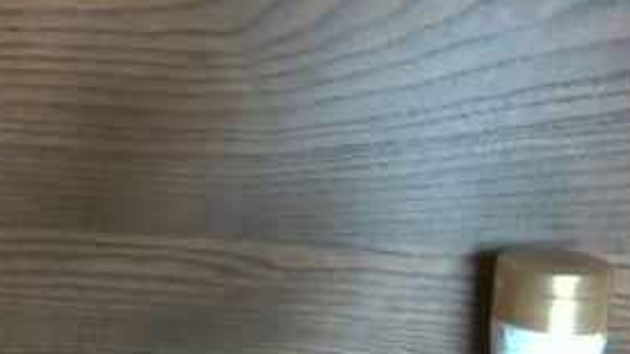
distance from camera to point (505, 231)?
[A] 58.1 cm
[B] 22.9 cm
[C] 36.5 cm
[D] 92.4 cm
[C]
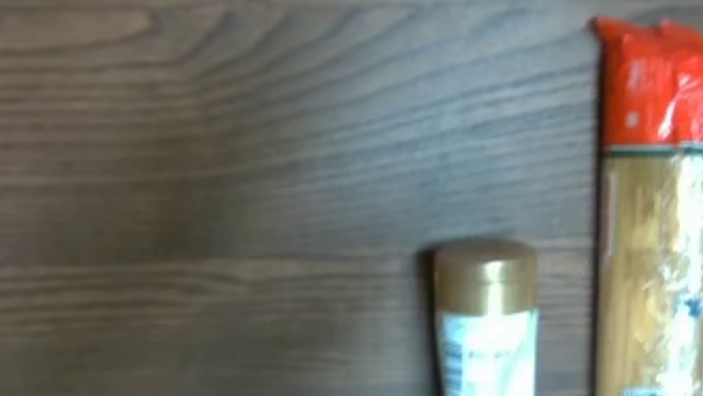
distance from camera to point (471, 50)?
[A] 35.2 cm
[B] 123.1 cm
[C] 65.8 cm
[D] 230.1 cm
[A]
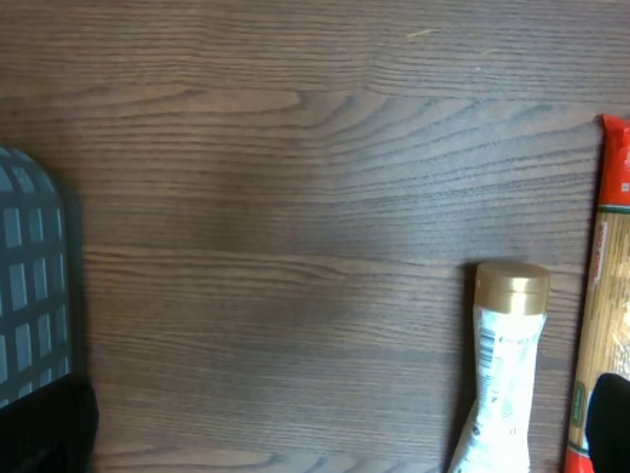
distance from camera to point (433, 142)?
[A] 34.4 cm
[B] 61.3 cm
[A]
